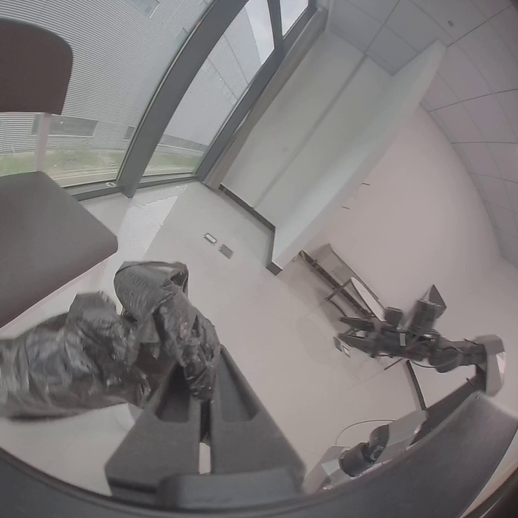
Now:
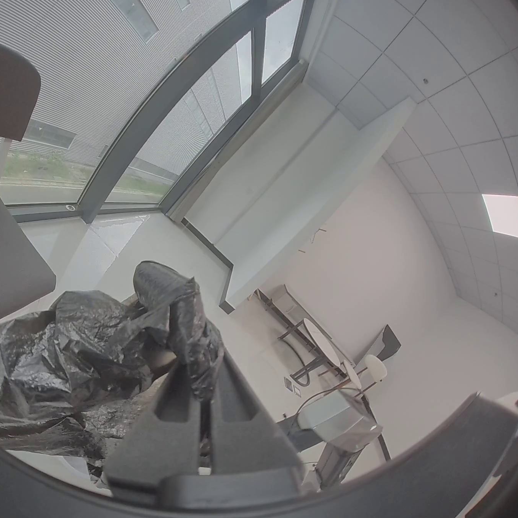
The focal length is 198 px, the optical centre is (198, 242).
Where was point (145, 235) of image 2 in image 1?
[185, 204]
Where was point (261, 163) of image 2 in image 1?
[294, 119]
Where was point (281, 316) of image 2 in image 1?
[326, 277]
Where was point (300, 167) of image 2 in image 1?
[335, 120]
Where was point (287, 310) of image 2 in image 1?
[333, 270]
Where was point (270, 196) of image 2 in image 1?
[306, 152]
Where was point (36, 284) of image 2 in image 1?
[99, 247]
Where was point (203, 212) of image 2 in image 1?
[240, 176]
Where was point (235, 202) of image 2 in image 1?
[271, 163]
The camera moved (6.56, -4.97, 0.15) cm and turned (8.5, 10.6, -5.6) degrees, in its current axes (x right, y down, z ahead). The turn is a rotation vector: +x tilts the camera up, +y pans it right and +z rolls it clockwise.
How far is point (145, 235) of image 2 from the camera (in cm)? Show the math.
Same point in image 1: (185, 204)
Lens distortion: small
With the camera's turn undone = (185, 204) rotated by (-8.5, -10.6, 5.6) degrees = (150, 230)
Disparity in x = 150 - 145 = 5 px, too small to triangulate
Depth ≈ 192.2 cm
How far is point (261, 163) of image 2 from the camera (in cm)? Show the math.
Same point in image 1: (294, 119)
Lens distortion: too large to triangulate
Depth ≈ 267.6 cm
